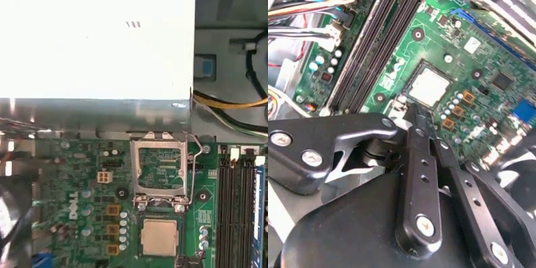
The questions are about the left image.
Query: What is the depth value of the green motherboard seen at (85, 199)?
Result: Around 0.253 metres.
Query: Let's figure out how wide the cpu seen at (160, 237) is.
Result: Around 0.034 metres.
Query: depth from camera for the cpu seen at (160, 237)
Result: Around 0.242 metres.
